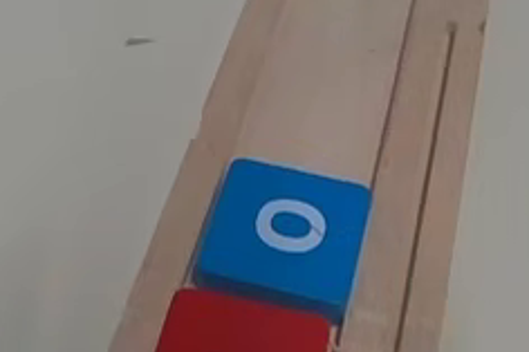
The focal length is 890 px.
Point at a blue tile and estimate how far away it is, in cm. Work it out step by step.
Pixel: (283, 236)
Edges: (211, 215), (358, 256)
Span in the image = sqrt((358 - 211)^2 + (256 - 215)^2) = 153 px
Actual span: about 2.8 cm
Depth = focal length * actual span / span in the image = 890 * 2.8 / 153 = 16.3 cm
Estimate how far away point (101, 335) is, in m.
0.160
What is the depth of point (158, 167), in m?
0.184
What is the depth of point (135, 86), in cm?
19.8
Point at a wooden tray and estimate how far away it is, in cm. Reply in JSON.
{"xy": [348, 68], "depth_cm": 19.7}
